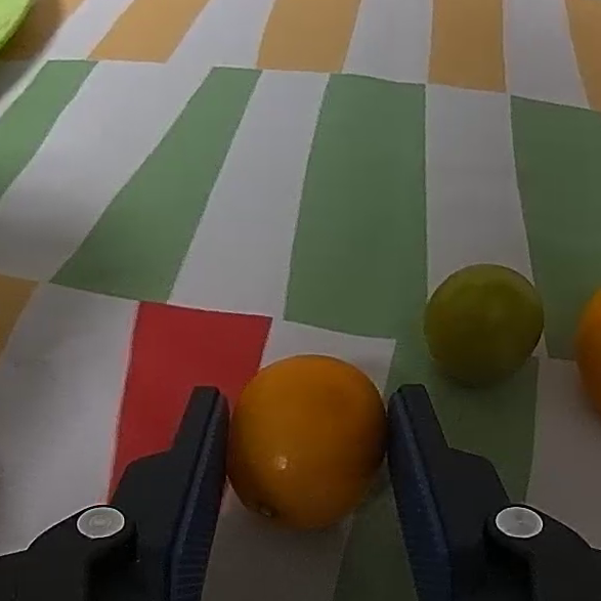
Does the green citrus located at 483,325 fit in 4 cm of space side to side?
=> Yes.
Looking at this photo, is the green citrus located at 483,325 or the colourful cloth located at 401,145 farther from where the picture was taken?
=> The colourful cloth.
